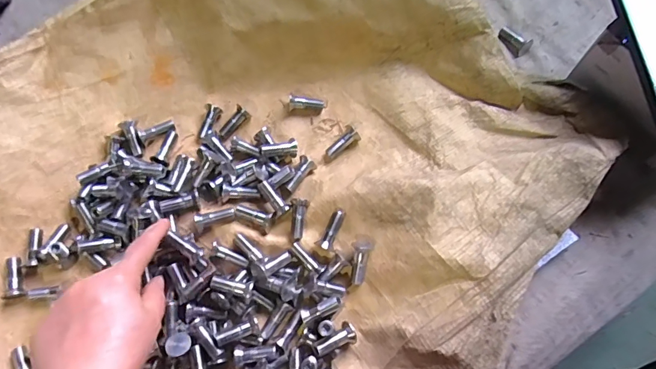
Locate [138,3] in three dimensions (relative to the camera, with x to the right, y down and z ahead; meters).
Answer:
(-0.186, -0.177, 0.423)

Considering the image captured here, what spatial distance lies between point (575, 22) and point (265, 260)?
1.369ft

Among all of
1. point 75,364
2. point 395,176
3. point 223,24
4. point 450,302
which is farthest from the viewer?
point 223,24

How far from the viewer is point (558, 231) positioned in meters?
0.341

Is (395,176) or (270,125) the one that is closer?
(395,176)

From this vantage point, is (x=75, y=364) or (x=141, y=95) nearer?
(x=75, y=364)

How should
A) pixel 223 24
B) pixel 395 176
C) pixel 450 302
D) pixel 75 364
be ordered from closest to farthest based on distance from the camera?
pixel 75 364 < pixel 450 302 < pixel 395 176 < pixel 223 24

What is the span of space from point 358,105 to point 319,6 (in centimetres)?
10.2

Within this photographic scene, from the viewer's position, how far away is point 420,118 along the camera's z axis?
0.418 meters

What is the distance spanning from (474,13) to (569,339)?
12.20 inches

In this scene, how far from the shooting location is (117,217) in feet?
1.297

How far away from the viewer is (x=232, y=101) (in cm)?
45.1

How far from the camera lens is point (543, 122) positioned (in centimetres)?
41.7

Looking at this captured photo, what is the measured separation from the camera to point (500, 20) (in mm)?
474

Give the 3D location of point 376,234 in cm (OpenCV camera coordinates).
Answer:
(4.3, 4.4, 37.6)

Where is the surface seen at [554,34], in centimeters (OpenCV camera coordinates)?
(24.2, -16.1, 46.3)

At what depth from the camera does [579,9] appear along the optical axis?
1.563ft

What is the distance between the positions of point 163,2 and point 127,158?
0.517 feet

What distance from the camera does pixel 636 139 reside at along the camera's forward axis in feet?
1.318

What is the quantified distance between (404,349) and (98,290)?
22.9cm

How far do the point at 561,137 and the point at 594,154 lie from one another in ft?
0.164

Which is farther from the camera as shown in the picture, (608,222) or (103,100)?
(103,100)

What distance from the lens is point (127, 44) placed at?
432 mm
